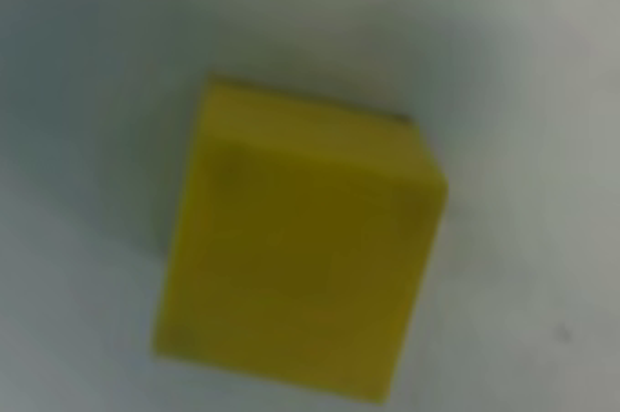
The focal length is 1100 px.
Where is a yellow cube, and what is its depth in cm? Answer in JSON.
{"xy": [299, 243], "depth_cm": 14.9}
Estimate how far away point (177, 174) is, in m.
0.18
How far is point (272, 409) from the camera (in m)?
0.18
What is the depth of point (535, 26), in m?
0.17
